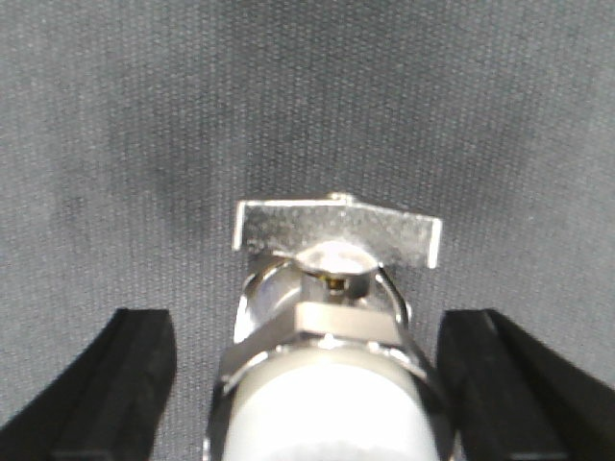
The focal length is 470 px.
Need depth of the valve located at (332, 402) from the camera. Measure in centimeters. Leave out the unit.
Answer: 7.8
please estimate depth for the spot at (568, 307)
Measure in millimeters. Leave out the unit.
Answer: 181
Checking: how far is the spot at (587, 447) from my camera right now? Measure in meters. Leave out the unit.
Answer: 0.066
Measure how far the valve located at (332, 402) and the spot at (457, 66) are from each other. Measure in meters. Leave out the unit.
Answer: 0.119
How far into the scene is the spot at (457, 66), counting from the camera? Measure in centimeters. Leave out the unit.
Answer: 15.5
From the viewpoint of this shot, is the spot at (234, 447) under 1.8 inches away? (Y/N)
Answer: N
